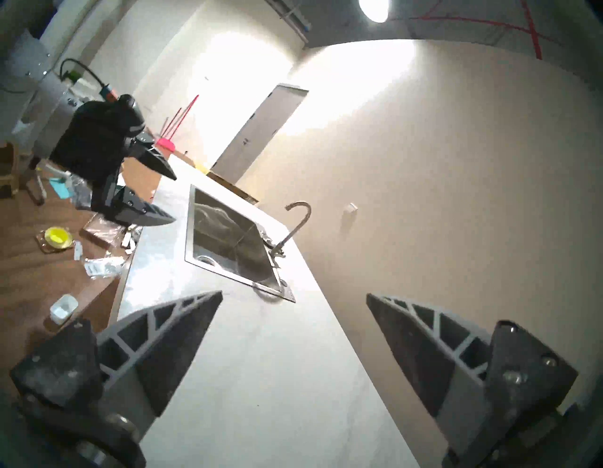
Going straight from the surface at (340,79) to the surface at (266,126) covers 1.3 m.
Seen from the camera, the surface at (457,204) lies at a depth of 1.1 m.
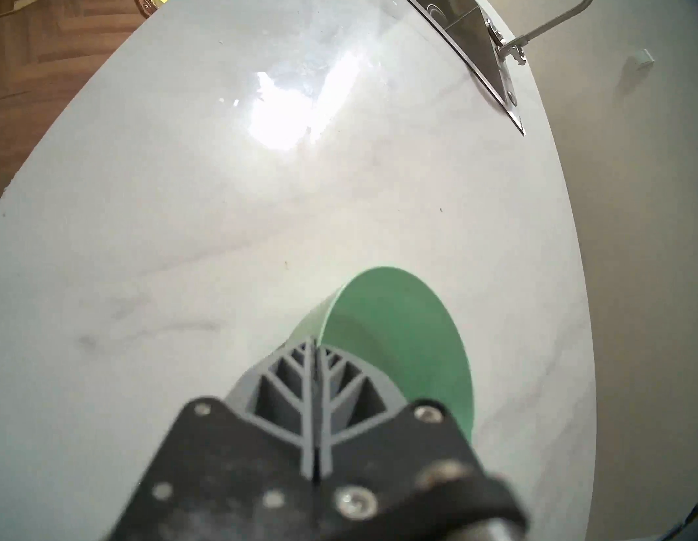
Going straight from the surface at (585,397) to the surface at (195,202) covers 0.7 m.
Seen from the camera, the surface at (45,275) lies at a depth of 0.1 m.
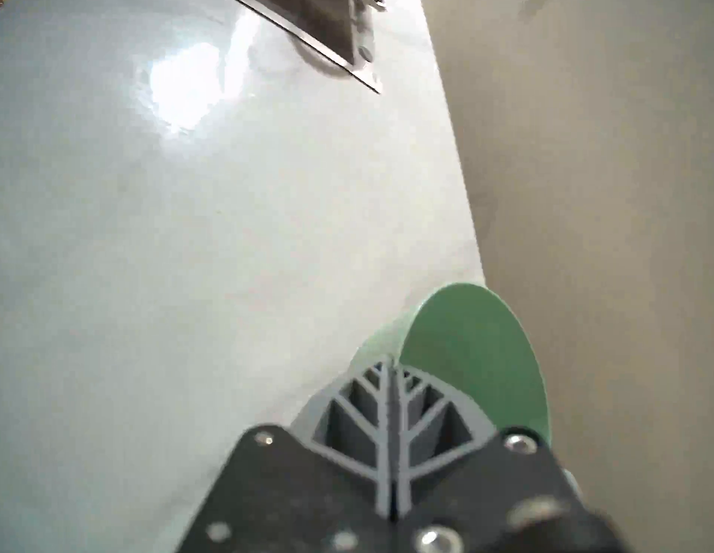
Going straight from the surface at (237,106) to the surface at (564,392) covers 0.9 m.
Seen from the camera, the surface at (564,392) lies at a depth of 0.8 m.
